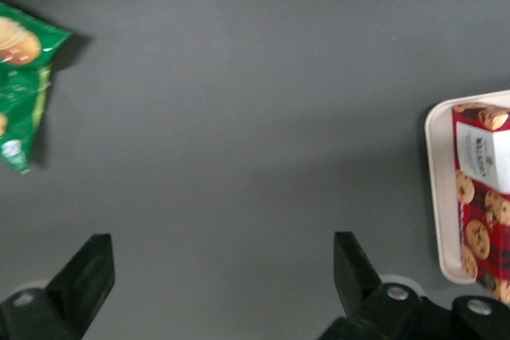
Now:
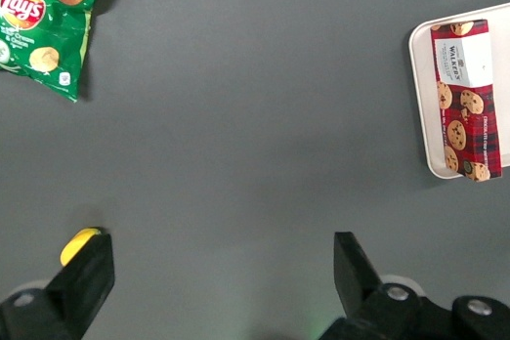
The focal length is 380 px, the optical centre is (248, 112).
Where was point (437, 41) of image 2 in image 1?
[459, 124]
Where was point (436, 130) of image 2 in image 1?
[451, 224]
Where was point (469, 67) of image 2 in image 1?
[499, 168]
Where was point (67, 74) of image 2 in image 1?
[17, 142]
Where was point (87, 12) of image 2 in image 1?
[44, 68]
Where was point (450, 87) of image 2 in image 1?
[473, 182]
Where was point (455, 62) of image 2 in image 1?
[482, 157]
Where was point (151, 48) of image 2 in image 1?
[119, 113]
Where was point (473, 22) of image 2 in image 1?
[507, 115]
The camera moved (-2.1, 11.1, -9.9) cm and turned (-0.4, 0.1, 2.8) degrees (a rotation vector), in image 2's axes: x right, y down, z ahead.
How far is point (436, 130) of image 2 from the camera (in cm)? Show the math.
Match in image 1: (451, 224)
Lens distortion: small
Without the rotation = (451, 224) rotated by (0.4, -0.1, -2.8) degrees = (455, 211)
Disparity in y = 211 - 130 = 81 px
Pixels from centre = 211 - 112 = 99 px
Depth = (focal length * move down - pixels from centre * move ahead) / disparity = (380 * 11.1 - 99 * (-9.9)) / 81 = (4218 - (-980.1)) / 81 = 5198.1 / 81 = 64.2 cm
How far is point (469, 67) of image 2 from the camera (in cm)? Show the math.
Match in image 1: (499, 168)
Lens distortion: small
Without the rotation = (499, 168) rotated by (0.4, -0.1, -2.8) degrees = (500, 153)
Disparity in y = 153 - 67 = 86 px
Pixels from centre = 153 - 112 = 41 px
Depth = (focal length * move down - pixels from centre * move ahead) / disparity = (380 * 11.1 - 41 * (-9.9)) / 86 = (4218 - (-405.9)) / 86 = 4623.9 / 86 = 53.8 cm
